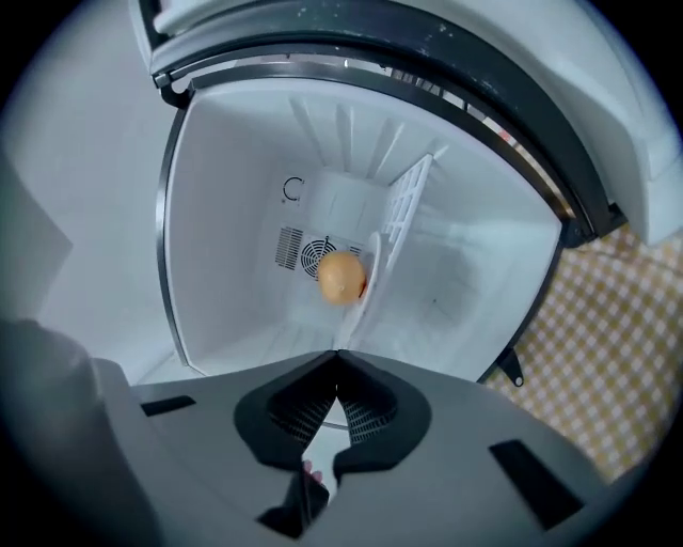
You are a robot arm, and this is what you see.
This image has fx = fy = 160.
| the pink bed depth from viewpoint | not in the image |
